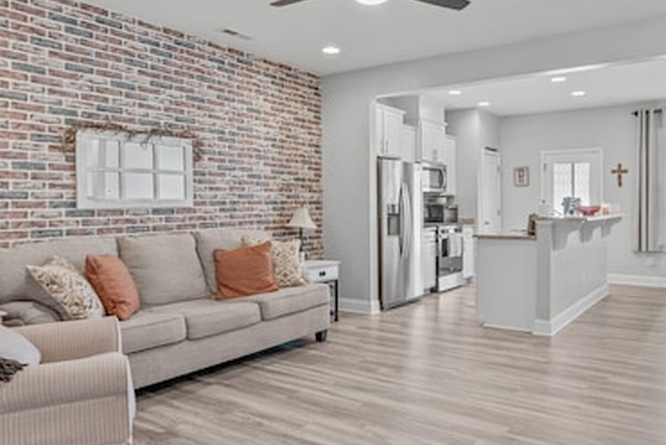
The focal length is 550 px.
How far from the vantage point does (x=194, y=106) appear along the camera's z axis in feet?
16.7

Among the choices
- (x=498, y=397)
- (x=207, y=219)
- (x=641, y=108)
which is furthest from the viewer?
(x=641, y=108)

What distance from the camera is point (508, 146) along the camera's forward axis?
9.21 metres

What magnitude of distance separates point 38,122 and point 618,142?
7.65 meters

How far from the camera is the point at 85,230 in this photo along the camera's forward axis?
169 inches

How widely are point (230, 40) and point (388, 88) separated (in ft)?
5.72

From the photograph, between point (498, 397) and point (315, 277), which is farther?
point (315, 277)

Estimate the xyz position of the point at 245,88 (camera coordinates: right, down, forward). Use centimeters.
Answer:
(-87, -134, 556)

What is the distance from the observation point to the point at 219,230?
490 cm

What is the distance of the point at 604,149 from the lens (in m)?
8.26

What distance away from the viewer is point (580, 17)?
14.2ft

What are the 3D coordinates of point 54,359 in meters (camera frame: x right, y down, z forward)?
(-1.25, 0.62, 2.61)

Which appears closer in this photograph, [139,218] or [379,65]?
[139,218]

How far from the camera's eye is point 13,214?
3880mm

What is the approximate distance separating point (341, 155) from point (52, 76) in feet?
10.1

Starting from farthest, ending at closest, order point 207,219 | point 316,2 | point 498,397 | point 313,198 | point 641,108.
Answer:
point 641,108 → point 313,198 → point 207,219 → point 316,2 → point 498,397

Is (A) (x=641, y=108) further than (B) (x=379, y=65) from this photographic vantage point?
Yes

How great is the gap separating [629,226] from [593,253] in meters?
2.22

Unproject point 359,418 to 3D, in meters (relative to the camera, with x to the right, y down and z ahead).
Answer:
(0.16, 1.10, 3.17)

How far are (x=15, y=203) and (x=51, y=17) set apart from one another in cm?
137

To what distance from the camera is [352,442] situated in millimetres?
2867

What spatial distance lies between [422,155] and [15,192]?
4.90 metres

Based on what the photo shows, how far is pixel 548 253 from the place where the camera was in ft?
16.4
